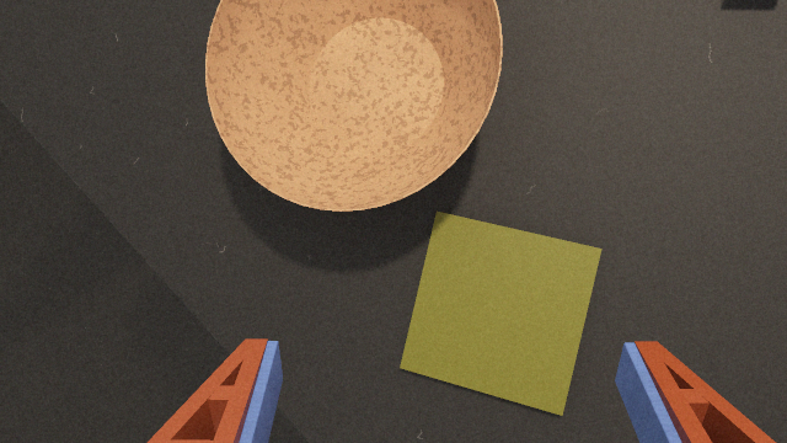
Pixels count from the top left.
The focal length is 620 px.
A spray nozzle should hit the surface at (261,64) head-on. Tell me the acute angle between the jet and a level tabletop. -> roughly 35°
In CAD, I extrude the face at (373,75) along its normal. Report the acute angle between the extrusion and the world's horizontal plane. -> roughly 90°
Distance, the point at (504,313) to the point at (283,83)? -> roughly 0.203 m
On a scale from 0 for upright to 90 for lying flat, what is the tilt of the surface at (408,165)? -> roughly 39°
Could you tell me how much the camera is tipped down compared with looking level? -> roughly 77°
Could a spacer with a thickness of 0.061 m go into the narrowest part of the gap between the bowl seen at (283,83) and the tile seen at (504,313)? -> no
